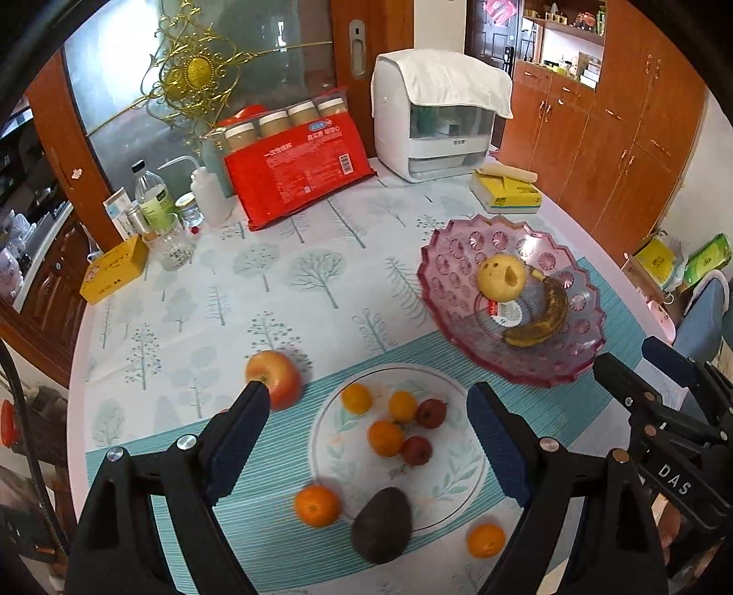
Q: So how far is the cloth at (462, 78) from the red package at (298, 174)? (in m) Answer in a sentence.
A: It comes to 0.376 m.
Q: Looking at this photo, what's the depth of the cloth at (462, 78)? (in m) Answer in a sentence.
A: It's 0.380 m away.
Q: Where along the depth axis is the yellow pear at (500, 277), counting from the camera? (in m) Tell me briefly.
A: 0.343 m from the camera.
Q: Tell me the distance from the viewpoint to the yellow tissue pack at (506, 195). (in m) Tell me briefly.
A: Roughly 0.469 m.
